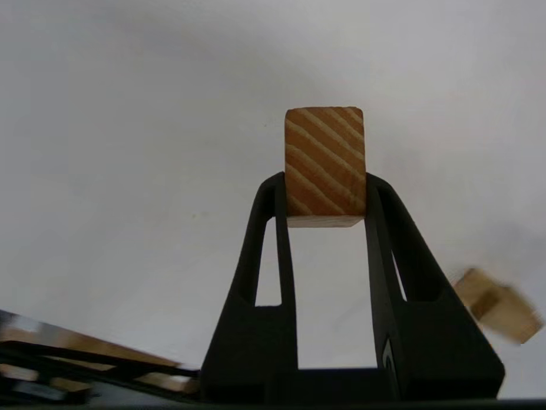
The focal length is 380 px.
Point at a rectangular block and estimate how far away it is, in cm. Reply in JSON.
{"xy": [324, 130], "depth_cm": 11.6}
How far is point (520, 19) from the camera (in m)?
0.251
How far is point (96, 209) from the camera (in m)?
0.282
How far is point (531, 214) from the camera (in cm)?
32.7
